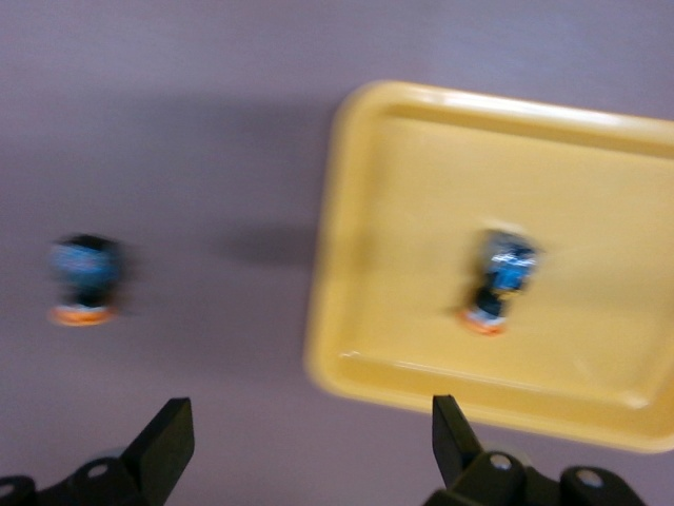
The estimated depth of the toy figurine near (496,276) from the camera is thirty-two centimetres.
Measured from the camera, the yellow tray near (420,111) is twenty-nine centimetres away.
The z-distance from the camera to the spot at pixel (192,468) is forty-seven centimetres.
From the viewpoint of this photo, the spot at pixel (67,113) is thirty-three centimetres away.
